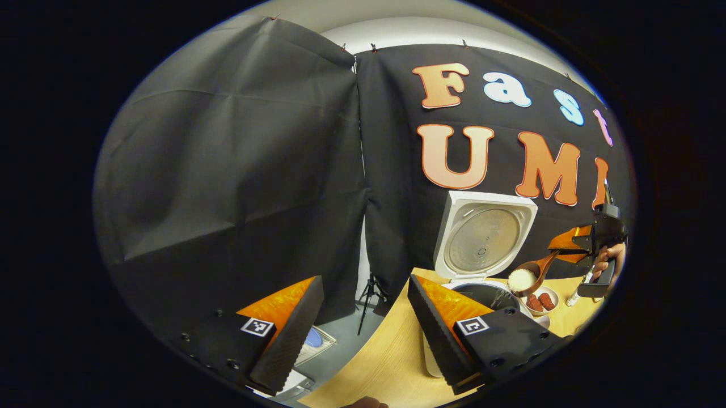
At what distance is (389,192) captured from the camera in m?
0.917

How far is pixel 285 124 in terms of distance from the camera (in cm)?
49.4

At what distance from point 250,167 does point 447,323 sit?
52.5 centimetres

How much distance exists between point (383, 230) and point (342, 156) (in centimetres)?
49.4

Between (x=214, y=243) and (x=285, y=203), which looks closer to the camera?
(x=214, y=243)

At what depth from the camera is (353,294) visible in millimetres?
1128

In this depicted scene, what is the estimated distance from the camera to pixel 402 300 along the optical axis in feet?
1.728

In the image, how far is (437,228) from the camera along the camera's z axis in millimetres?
806

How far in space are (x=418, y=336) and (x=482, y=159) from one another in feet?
2.489

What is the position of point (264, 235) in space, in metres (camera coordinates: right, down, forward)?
(-0.293, 0.100, 0.473)

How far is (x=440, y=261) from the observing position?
0.385m

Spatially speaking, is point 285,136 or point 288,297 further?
point 285,136

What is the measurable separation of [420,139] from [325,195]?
1.733 feet

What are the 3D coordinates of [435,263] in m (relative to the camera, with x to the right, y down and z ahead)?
(0.173, 0.156, 0.387)

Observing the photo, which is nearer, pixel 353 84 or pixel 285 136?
pixel 285 136

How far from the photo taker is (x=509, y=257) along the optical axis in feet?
1.095

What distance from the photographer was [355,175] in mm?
881

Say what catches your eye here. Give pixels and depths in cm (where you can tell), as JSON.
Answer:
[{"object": "rice-filled brown wooden spoon", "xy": [524, 277]}, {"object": "open white rice cooker", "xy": [482, 243], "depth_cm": 35.0}]
